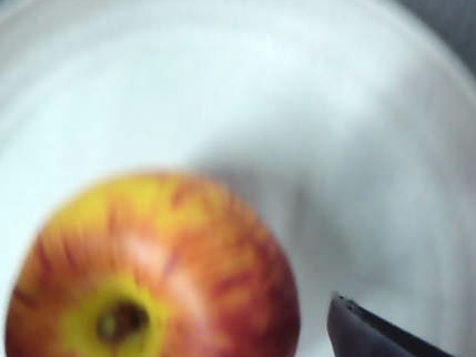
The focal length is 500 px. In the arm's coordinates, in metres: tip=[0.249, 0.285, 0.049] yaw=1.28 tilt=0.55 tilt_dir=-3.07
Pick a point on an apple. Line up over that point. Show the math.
Apple: at (153, 316)
Going straight down, the gripper lands at: (168, 305)
Error right in the image ≈ 0.003 m
Error up in the image ≈ 0.000 m
Image right, in the arm's axes = (cos(yaw), sin(yaw)) = (cos(1.28), sin(1.28)) = (0.287, 0.958)
Image up, in the arm's axes = (-sin(yaw), cos(yaw)) = (-0.958, 0.287)
Move = error right × image right + error up × image up = 0.003 × (0.287, 0.958) + 0.000 × (-0.958, 0.287) = (0.001, 0.003) m
Goal = tip + move = (0.249, 0.285) + (0.001, 0.003) = (0.250, 0.288) m
Length of the move = √(0.001² + 0.003²) = 0.003 m
Lined up before moving (within 0.02 m)? 0.003 < 0.02, so yes
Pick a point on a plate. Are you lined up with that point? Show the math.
Plate: at (138, 78)
Going straight down, the gripper lands at: (168, 305)
Error right in the image ≈ -0.015 m
Error up in the image ≈ 0.073 m
Image right, in the arm's axes = (cos(yaw), sin(yaw)) = (cos(1.28), sin(1.28)) = (0.287, 0.958)
Image up, in the arm's axes = (-sin(yaw), cos(yaw)) = (-0.958, 0.287)
Move = error right × image right + error up × image up = -0.015 × (0.287, 0.958) + 0.073 × (-0.958, 0.287) = (-0.074, 0.007) m
Goal = tip + move = (0.249, 0.285) + (-0.074, 0.007) = (0.175, 0.292) m
Length of the move = √((-0.074)² + 0.007²) = 0.074 m
Lined up (within 0.02 m)? 0.074 ≥ 0.02, so no
